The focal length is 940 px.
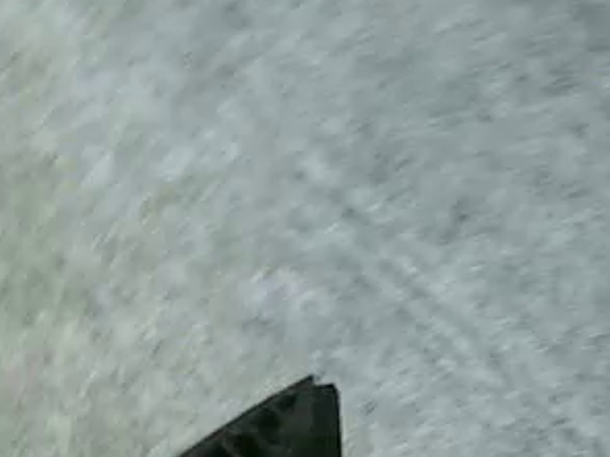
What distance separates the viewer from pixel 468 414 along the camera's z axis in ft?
0.863

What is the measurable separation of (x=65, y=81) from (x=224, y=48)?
0.049 m

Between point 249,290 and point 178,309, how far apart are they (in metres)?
0.023

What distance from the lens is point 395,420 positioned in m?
0.270

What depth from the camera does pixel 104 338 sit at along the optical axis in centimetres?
28.8

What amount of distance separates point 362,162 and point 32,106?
0.323 feet

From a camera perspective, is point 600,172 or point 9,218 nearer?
point 600,172

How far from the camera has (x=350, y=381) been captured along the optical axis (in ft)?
0.891

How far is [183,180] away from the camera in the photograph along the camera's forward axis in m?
0.271

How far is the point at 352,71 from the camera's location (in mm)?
250

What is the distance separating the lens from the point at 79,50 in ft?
0.896

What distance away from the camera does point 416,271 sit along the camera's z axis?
25.8 cm

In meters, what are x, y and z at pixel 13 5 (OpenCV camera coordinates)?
(-0.081, -0.062, 0.277)

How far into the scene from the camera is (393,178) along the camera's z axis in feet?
0.832

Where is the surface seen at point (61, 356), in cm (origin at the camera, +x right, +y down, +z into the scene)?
(-7.4, 3.9, 29.3)

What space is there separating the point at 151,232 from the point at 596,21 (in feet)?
0.444

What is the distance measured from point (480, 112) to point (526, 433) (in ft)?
0.299

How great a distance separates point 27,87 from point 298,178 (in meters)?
0.083

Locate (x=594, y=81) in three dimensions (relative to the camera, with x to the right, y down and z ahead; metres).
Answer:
(0.072, -0.037, 0.231)
